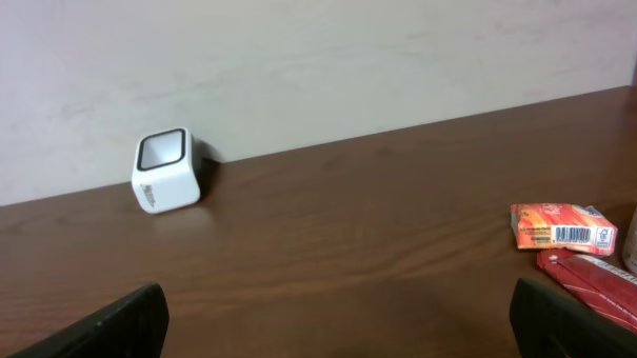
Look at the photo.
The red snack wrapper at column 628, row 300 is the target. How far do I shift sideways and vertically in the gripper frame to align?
20.5 cm right and 9.9 cm down.
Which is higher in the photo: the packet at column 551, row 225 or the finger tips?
The packet at column 551, row 225.
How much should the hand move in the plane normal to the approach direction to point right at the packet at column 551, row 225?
18.6 cm right and 7.9 cm down.
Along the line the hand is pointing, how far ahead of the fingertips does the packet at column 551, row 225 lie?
18.1 cm.
